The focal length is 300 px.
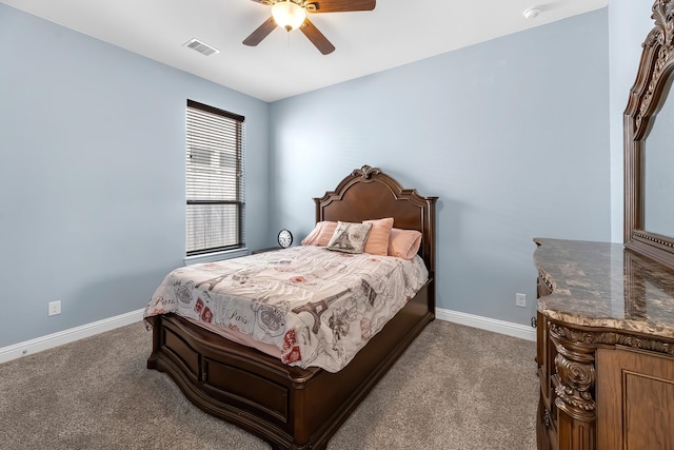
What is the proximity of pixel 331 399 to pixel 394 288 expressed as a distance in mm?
1005

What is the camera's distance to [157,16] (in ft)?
8.35

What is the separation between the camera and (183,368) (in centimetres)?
201

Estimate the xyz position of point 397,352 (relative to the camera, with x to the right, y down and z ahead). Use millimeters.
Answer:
(491, 1034, 2428)

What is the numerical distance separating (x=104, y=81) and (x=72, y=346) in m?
2.50

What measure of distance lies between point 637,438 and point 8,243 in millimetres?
3825

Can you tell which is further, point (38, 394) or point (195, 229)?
point (195, 229)

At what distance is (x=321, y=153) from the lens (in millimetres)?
4121

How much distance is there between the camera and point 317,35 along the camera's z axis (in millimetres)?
2391

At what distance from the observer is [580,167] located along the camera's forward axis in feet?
8.37

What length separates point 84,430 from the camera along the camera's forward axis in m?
1.67

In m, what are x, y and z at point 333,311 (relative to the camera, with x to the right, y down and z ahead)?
(-0.02, 0.48, 1.68)

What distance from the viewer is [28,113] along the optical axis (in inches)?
98.6

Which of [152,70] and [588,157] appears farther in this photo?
[152,70]

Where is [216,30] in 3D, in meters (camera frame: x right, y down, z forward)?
(-1.11, -1.79, 2.75)

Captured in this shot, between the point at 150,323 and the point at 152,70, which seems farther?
the point at 152,70

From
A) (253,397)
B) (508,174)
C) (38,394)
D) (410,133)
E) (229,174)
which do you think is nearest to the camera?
(253,397)

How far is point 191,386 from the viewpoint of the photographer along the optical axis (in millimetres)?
1915

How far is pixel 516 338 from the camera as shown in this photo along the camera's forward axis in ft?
9.20

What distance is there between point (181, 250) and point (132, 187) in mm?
883

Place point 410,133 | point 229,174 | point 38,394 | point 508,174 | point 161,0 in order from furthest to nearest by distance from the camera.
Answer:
point 229,174, point 410,133, point 508,174, point 161,0, point 38,394

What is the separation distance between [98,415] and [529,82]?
413 cm

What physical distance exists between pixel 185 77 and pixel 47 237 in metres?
2.23
